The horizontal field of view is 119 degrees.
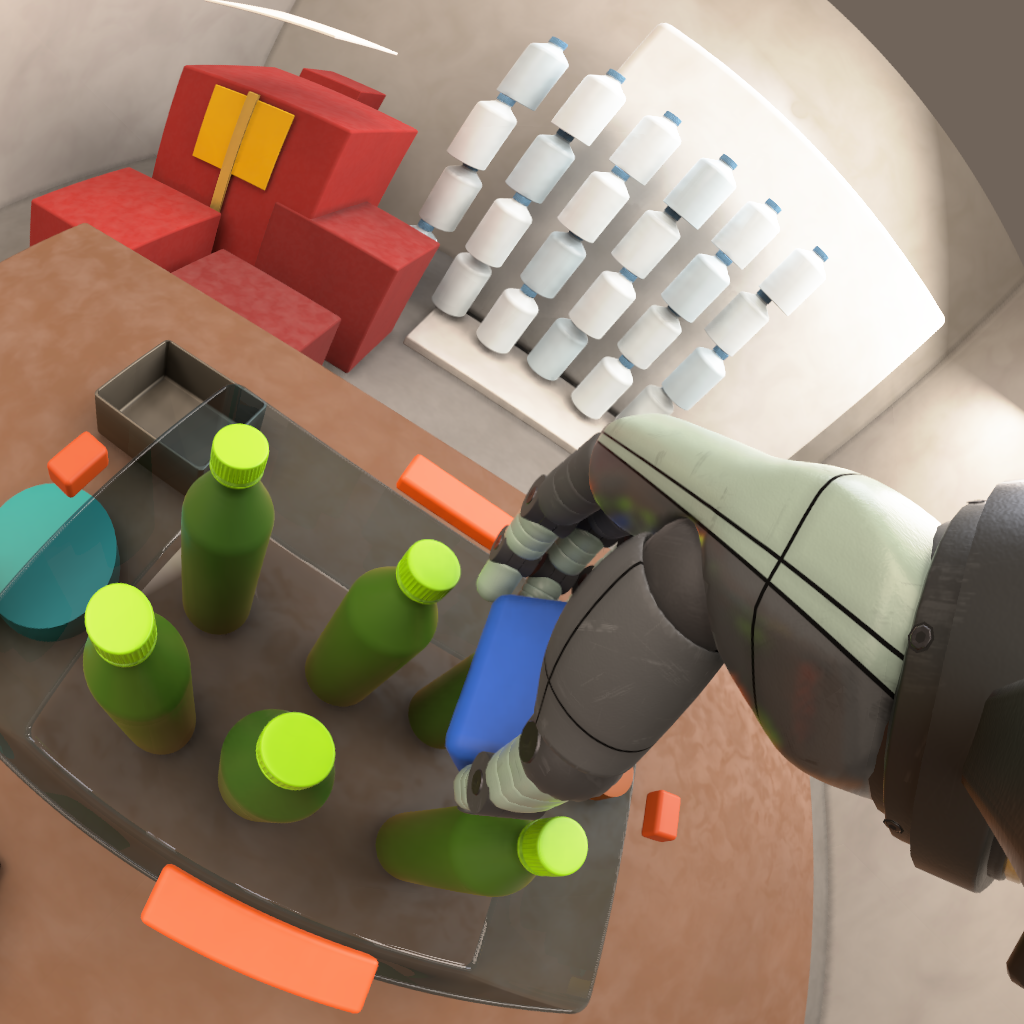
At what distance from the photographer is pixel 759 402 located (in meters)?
2.593

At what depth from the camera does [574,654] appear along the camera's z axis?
0.097 meters

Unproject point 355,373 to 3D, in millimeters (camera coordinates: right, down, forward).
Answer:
(-622, -551, 1834)

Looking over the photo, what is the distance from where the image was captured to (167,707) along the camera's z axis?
164mm

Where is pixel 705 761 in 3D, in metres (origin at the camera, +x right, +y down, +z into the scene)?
(0.230, 0.297, 0.501)

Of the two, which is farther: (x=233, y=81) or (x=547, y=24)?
(x=547, y=24)

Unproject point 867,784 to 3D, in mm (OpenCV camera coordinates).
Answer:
(55, 42, 54)

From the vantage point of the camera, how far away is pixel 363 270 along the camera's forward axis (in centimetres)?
149.6

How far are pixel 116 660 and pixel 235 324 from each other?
481mm

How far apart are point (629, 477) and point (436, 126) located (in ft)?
10.991

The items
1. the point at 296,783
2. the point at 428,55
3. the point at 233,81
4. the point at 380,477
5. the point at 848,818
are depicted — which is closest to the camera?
the point at 296,783

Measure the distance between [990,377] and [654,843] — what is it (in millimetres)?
3702

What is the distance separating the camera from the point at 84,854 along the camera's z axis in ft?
0.543

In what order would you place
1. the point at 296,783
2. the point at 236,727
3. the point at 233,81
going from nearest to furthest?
the point at 296,783 → the point at 236,727 → the point at 233,81

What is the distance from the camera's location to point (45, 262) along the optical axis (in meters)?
0.349

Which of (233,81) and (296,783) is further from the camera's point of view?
(233,81)

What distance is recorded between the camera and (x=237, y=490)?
0.688 ft

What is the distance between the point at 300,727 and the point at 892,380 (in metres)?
4.067

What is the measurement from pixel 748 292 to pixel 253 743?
2733 millimetres

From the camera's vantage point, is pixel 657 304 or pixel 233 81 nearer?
pixel 233 81

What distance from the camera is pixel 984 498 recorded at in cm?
190.8

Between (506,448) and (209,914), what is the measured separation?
2.029m

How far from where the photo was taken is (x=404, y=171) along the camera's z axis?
103.46 inches
